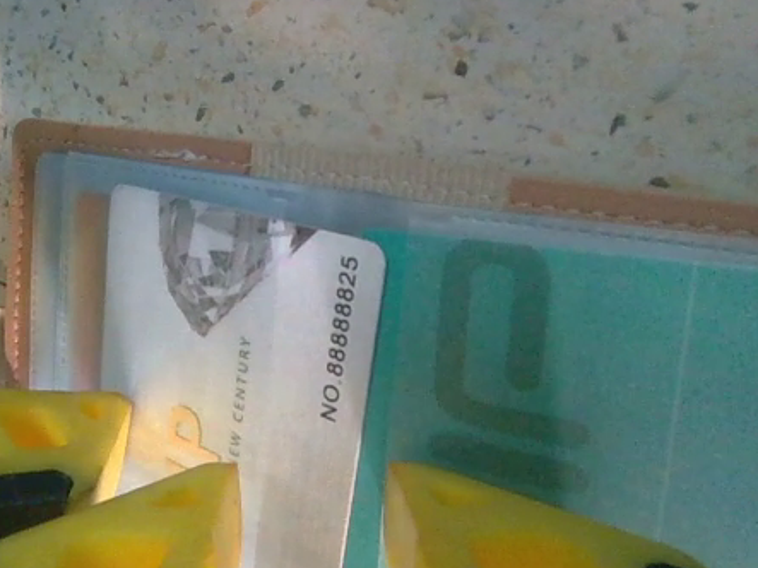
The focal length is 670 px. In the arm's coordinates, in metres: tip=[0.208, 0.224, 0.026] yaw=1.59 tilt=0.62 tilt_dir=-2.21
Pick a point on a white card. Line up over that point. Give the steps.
White card: pixel (264, 344)
Spot straight below the gripper: (334, 478)
Error right in the picture ≈ -0.012 m
Error up in the picture ≈ 0.019 m
Picture right, in the arm's axes = (cos(yaw), sin(yaw)) = (cos(1.59), sin(1.59)) = (-0.019, 1.000)
Picture up, in the arm's axes = (-sin(yaw), cos(yaw)) = (-1.000, -0.019)
Move = error right * picture right + error up * picture up = -0.012 * (-0.019, 1.000) + 0.019 * (-1.000, -0.019) = (-0.019, -0.012) m
Target = tip + move = (0.208, 0.224) + (-0.019, -0.012) = (0.189, 0.212) m
Length of the move = sqrt((-0.019)^2 + (-0.012)^2) = 0.022 m
Lined up before moving (within 0.02 m)? 0.022 >= 0.02, so no
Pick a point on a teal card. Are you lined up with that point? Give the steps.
Teal card: pixel (609, 361)
Spot straight below the gripper: (334, 478)
Error right in the picture ≈ 0.036 m
Error up in the picture ≈ 0.022 m
Picture right, in the arm's axes = (cos(yaw), sin(yaw)) = (cos(1.59), sin(1.59)) = (-0.019, 1.000)
Picture up, in the arm's axes = (-sin(yaw), cos(yaw)) = (-1.000, -0.019)
Move = error right * picture right + error up * picture up = 0.036 * (-0.019, 1.000) + 0.022 * (-1.000, -0.019) = (-0.023, 0.036) m
Target = tip + move = (0.208, 0.224) + (-0.023, 0.036) = (0.185, 0.260) m
Length of the move = sqrt((-0.023)^2 + 0.036^2) = 0.043 m
Lined up (within 0.02 m)? 0.043 >= 0.02, so no
